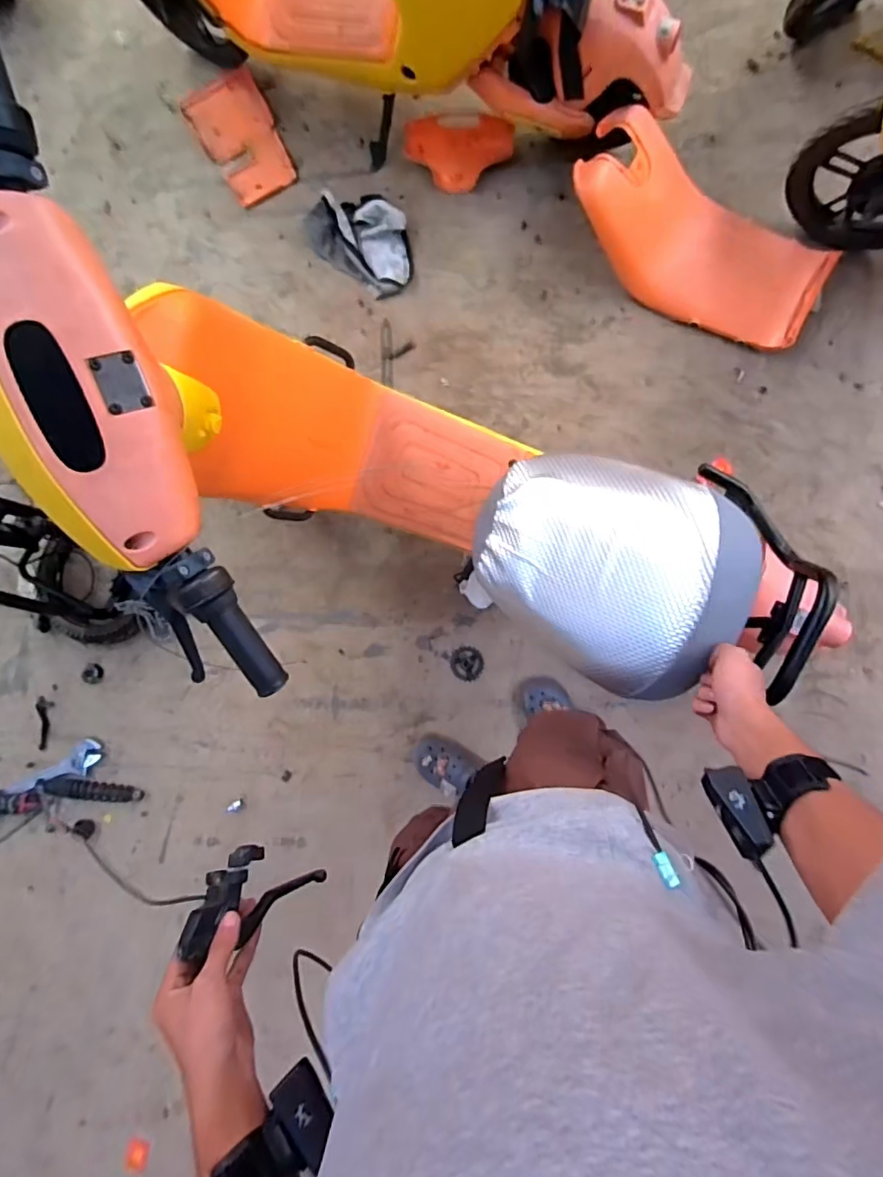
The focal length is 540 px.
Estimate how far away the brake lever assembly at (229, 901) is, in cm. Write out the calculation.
Edges: (188, 980), (323, 869)
True size ~ 18.1 cm
Size in pixels = sqrt((323 - 188)**2 + (980 - 869)**2) = 175 px
Depth = focal length * true size / size in pixels = 540 * 18.1 / 175 = 55.9 cm
